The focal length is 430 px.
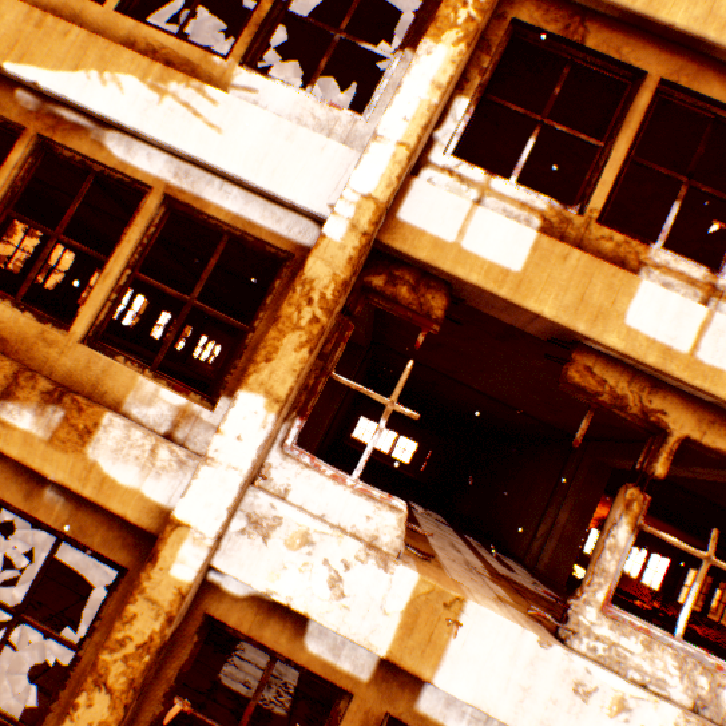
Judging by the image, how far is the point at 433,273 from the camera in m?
3.81

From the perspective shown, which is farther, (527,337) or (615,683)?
(527,337)

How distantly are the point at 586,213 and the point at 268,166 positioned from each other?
287 centimetres

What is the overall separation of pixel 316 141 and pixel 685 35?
3.50m

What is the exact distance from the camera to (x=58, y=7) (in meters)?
4.25

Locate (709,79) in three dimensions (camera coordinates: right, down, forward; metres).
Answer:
(3.20, -2.61, 4.17)

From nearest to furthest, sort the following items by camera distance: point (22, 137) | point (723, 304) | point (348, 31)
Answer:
point (723, 304), point (22, 137), point (348, 31)

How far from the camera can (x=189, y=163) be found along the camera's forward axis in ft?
13.1

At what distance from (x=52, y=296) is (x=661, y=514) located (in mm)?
19675

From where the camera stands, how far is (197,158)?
3.87 meters

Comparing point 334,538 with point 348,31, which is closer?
point 334,538

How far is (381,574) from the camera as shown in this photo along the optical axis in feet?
10.8

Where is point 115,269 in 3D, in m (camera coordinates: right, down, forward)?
(-2.23, -0.84, 3.82)

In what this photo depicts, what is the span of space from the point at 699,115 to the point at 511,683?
526cm

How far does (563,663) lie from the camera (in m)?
3.21

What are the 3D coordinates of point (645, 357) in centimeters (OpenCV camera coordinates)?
(232, -4, 361)

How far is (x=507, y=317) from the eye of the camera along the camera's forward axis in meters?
3.96

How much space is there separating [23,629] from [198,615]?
129 inches

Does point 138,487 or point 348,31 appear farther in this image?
point 348,31

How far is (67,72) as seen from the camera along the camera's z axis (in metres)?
4.00

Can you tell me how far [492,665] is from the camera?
3.20 meters

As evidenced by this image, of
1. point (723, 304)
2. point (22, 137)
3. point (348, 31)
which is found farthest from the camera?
point (348, 31)

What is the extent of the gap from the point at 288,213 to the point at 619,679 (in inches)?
183
